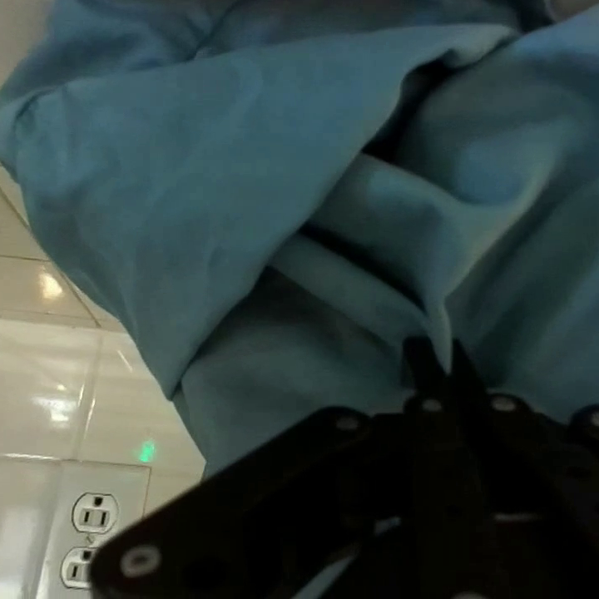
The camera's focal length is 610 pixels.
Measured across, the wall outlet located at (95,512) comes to 3.5 cm.
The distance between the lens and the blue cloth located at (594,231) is 15.9 cm.
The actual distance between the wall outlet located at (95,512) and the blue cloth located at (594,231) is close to 43.5 cm.
